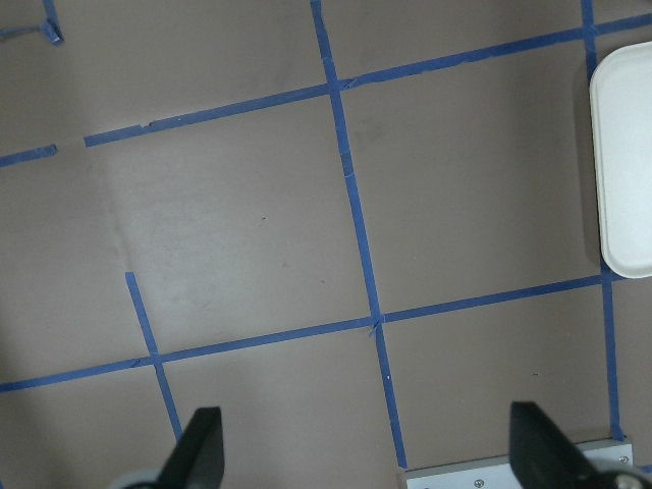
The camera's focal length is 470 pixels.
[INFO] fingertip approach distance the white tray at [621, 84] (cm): 29
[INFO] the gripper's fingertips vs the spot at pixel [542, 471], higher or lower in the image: higher
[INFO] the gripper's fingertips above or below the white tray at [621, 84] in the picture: below
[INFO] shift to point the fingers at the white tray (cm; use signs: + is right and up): 26, 18
